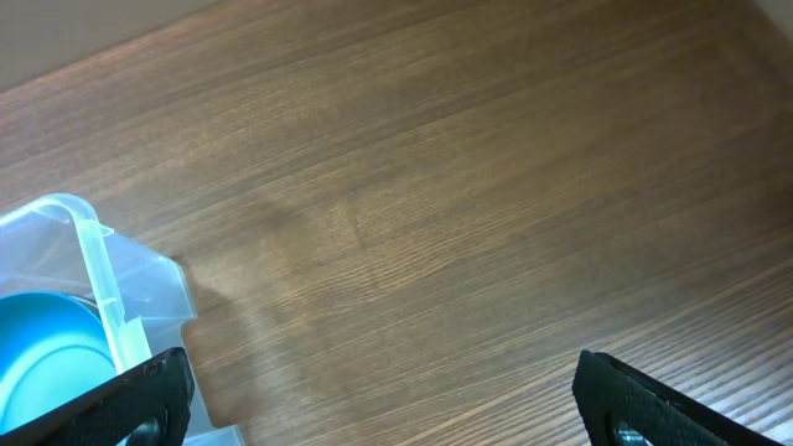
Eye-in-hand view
Input: Say how far the tool tip is from the blue bowl at (x=56, y=359). Use centimetres. Return JSON.
Output: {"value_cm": 38.5}
Input: How much space is there between your fingertips and the container at (x=67, y=258)? Use centimetres. Return JSON.
Output: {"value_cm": 33.6}
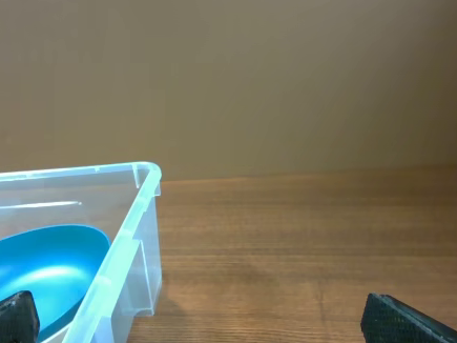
Input: Say how far the tool tip is from the blue bowl at (x=45, y=260). Use centimetres. Return JSON.
Output: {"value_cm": 33.7}
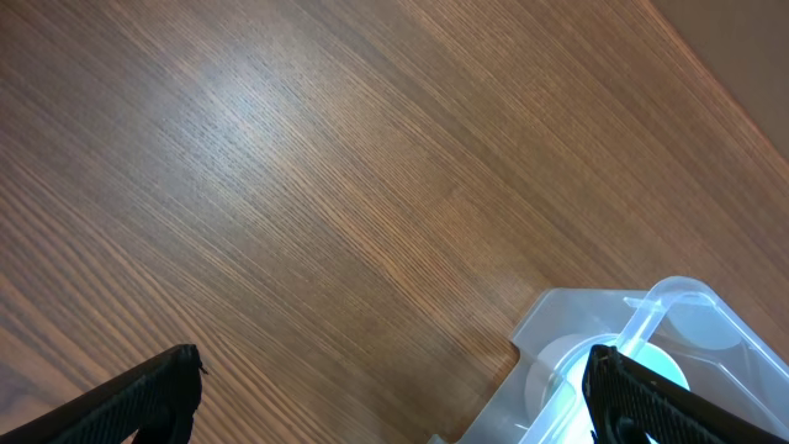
Input: Say how far the tool tip is from the container at (x=681, y=324). Use centimetres. Return JSON.
Output: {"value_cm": 27.1}
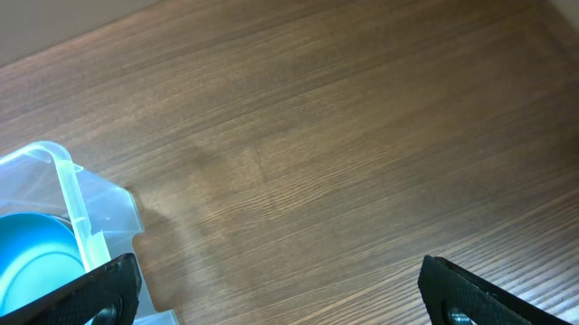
Input: Say how far the tool tip is from the container at (x=49, y=186). Use centimetres. Return JSON.
Output: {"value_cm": 33.4}
